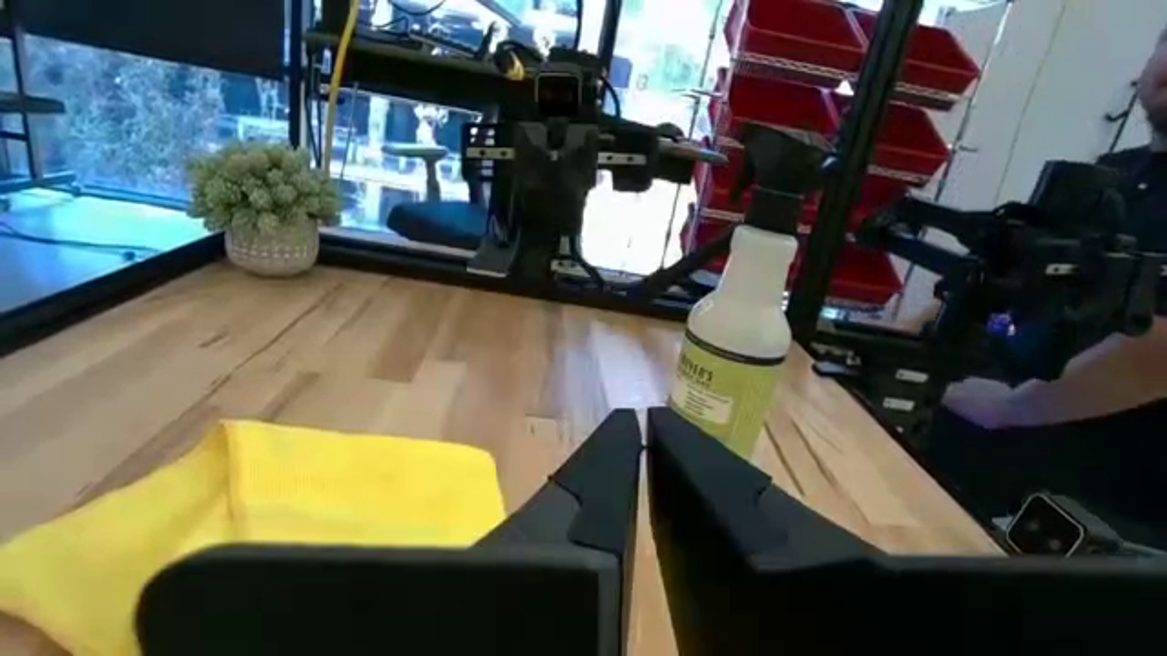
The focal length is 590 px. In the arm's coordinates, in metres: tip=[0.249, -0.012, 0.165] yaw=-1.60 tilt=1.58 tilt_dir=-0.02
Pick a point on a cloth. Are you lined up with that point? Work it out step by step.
Cloth: pixel (274, 483)
Spot straight below the gripper: below the image
Offset right in the image ≈ -0.174 m
Offset up in the image ≈ 0.203 m
Image right, in the arm's axes = (cos(yaw), sin(yaw)) = (cos(-1.60), sin(-1.60)) = (-0.029, -1.000)
Image up, in the arm's axes = (-sin(yaw), cos(yaw)) = (1.000, -0.029)
Move = offset right · image right + offset up · image up = -0.174 · (-0.029, -1.000) + 0.203 · (1.000, -0.029) = (0.208, 0.168) m
Goal = tip + move = (0.249, -0.012) + (0.208, 0.168) = (0.457, 0.156) m
Distance to move = √(0.208² + 0.168²) = 0.267 m
Lined up (within 0.02 m)? 0.267 ≥ 0.02, so no
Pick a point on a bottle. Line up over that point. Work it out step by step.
Bottle: pixel (735, 347)
Spot straight below the gripper: below the image
Offset right in the image ≈ 0.093 m
Offset up in the image ≈ 0.259 m
Image right, in the arm's axes = (cos(yaw), sin(yaw)) = (cos(-1.60), sin(-1.60)) = (-0.029, -1.000)
Image up, in the arm's axes = (-sin(yaw), cos(yaw)) = (1.000, -0.029)
Move = offset right · image right + offset up · image up = 0.093 · (-0.029, -1.000) + 0.259 · (1.000, -0.029) = (0.256, -0.101) m
Goal = tip + move = (0.249, -0.012) + (0.256, -0.101) = (0.505, -0.113) m
Distance to move = √(0.256² + (-0.101)²) = 0.275 m
Lined up before the move (within 0.02 m)? 0.275 ≥ 0.02, so no
